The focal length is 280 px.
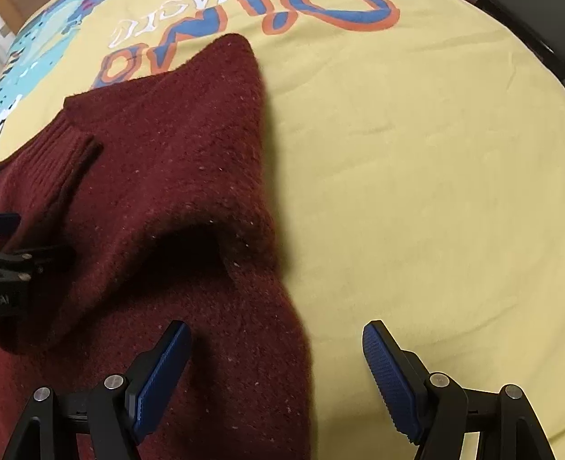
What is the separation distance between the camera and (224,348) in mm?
119

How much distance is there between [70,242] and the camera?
149 millimetres

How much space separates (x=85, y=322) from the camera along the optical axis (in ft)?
0.435

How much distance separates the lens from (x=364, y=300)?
0.126 metres

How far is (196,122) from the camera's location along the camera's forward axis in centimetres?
14.2

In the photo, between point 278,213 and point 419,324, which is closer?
point 419,324

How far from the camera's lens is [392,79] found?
17.3 cm

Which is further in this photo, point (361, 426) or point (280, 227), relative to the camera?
point (280, 227)

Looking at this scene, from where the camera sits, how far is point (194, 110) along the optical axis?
154 mm

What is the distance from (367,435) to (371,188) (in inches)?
5.04

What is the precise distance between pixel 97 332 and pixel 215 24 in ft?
0.985

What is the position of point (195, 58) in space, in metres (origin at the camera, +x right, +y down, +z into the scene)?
(-0.067, -0.136, 0.181)

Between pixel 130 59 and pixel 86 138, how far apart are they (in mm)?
142

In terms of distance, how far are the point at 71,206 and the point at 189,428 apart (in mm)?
164

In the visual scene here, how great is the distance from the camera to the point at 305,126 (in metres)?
0.165

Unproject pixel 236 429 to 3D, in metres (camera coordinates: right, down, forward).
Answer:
(-0.022, 0.092, 0.103)
